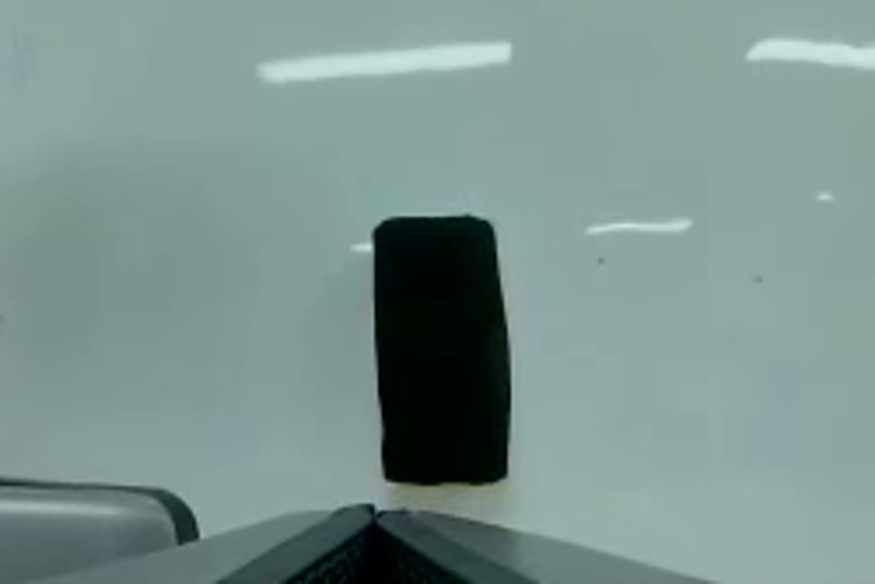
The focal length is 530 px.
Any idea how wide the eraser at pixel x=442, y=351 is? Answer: about 6.3 cm
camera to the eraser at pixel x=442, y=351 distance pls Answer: about 24.3 cm
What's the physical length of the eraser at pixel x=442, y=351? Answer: about 12.7 cm
